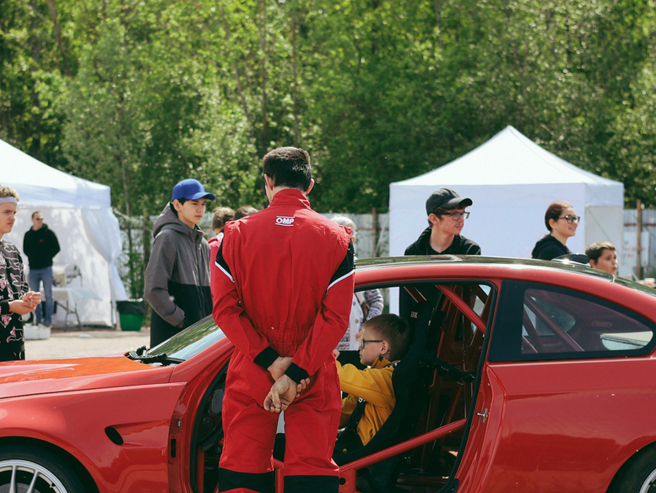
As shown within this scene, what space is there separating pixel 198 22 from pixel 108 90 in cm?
761

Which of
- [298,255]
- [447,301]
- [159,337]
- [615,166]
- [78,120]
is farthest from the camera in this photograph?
[615,166]

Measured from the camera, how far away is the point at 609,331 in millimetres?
5413

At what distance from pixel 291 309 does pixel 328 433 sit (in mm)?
496

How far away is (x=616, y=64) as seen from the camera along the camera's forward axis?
33.0 meters

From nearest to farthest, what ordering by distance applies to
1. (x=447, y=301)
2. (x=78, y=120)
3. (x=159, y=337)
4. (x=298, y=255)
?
(x=298, y=255) → (x=447, y=301) → (x=159, y=337) → (x=78, y=120)

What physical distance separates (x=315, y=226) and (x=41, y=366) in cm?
185

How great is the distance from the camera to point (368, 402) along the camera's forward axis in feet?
18.5

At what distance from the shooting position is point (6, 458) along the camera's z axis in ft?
16.4

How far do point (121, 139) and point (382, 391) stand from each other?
23.2m

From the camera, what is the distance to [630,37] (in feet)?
110

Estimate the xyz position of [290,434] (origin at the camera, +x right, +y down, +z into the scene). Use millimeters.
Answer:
(-145, 715, 4616)

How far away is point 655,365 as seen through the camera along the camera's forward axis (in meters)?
5.31

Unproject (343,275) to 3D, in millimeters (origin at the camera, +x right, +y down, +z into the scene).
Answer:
(57, 109, 4622)

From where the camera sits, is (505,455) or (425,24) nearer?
(505,455)

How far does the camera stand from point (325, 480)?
458cm

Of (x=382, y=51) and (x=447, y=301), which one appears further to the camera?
(x=382, y=51)

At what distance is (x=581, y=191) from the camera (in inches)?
805

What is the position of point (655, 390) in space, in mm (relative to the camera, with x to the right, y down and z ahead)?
(1393, 614, 5252)

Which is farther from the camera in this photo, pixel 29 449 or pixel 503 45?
pixel 503 45

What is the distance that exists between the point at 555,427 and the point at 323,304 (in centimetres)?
128

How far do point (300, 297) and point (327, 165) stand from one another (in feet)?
103

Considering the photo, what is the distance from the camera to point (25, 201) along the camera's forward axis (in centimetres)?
2149
